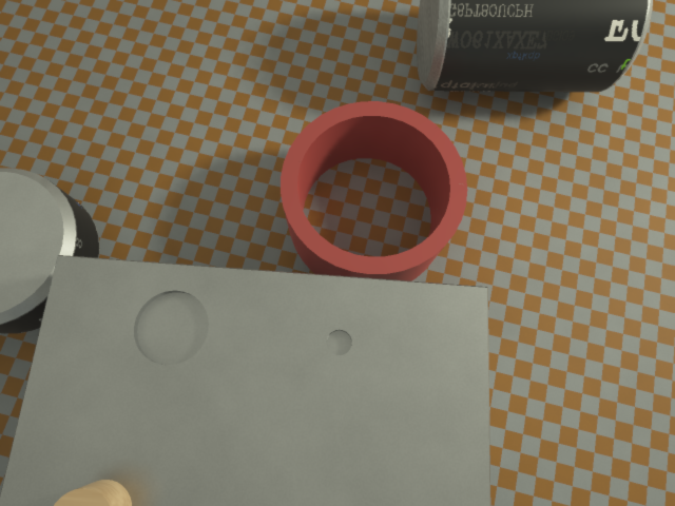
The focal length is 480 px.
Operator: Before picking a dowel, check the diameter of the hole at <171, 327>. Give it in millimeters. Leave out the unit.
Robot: 32
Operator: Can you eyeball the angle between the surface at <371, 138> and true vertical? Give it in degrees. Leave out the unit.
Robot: 0
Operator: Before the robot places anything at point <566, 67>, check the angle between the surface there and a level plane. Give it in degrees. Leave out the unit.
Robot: 77
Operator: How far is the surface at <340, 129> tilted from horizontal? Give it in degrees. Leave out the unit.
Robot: 89
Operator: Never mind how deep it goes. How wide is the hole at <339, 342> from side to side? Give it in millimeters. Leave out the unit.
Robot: 11
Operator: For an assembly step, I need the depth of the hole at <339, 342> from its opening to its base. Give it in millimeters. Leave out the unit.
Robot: 4
